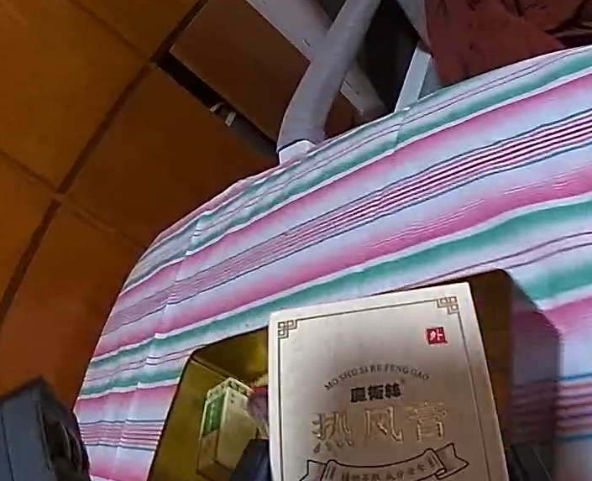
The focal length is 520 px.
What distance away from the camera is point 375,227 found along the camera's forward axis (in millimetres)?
380

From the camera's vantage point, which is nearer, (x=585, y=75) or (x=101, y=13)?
(x=585, y=75)

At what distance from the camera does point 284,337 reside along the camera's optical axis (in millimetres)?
129

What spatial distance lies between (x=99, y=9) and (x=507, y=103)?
993 mm

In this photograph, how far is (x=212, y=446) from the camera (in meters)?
0.32

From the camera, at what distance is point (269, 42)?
53.44 inches

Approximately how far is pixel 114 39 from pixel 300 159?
733 millimetres

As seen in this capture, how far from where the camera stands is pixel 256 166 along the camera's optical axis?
1.23 m

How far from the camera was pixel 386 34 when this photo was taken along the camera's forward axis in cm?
99.0

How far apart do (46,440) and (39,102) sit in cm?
91.9

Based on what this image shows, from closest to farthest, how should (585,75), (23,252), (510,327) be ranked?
(510,327), (585,75), (23,252)

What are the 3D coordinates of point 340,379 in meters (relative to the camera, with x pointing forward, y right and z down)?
(0.118, 0.010, 0.032)

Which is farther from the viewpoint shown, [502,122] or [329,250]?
[329,250]

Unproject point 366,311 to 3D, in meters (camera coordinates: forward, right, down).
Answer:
(0.127, 0.018, 0.018)

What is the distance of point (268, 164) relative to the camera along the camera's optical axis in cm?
125.3

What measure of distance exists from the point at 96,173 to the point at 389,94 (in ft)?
2.10

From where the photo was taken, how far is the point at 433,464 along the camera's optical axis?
0.326ft

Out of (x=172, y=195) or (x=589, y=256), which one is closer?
(x=589, y=256)

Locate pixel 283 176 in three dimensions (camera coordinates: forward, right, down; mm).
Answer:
(559, -15, -69)

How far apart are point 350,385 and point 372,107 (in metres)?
1.26

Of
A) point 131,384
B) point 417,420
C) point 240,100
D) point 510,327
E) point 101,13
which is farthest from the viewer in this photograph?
point 240,100

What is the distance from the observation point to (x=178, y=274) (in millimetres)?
637

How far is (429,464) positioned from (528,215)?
8.36 inches
